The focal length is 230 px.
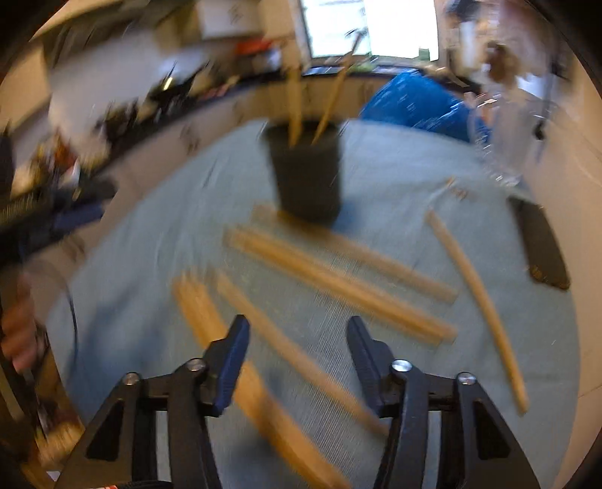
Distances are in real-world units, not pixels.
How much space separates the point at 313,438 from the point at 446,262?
0.185 metres

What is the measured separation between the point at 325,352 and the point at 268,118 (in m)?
1.737

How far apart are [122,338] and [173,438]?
0.201m

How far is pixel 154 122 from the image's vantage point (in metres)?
0.838

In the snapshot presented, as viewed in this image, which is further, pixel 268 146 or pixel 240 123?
pixel 240 123

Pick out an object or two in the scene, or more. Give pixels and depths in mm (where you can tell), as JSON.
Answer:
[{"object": "glass mug", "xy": [504, 143]}, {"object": "loose chopsticks", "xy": [339, 278], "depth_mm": 192}]

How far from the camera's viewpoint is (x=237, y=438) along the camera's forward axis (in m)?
0.118

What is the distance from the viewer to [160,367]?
157mm

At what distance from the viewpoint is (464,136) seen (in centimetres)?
40.0

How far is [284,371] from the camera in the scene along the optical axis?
14.9cm

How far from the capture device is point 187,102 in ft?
3.419

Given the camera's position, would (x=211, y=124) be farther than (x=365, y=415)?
Yes

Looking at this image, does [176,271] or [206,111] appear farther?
[206,111]

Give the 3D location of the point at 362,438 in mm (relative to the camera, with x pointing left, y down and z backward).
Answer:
(-41, 113, -110)

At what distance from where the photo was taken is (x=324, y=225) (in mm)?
239

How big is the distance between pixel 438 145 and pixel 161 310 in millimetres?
517

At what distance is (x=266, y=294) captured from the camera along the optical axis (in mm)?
194

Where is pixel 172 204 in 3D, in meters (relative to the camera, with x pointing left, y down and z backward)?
(0.200, -0.089, -0.326)
